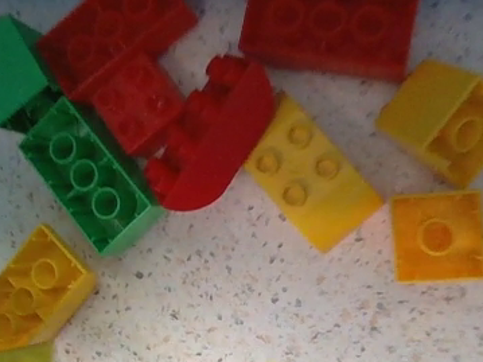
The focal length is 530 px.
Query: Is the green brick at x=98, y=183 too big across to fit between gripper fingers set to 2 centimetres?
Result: Yes
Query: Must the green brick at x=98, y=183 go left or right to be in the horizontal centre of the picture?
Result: Right
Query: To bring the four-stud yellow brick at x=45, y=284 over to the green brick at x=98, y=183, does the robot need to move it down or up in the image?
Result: Up
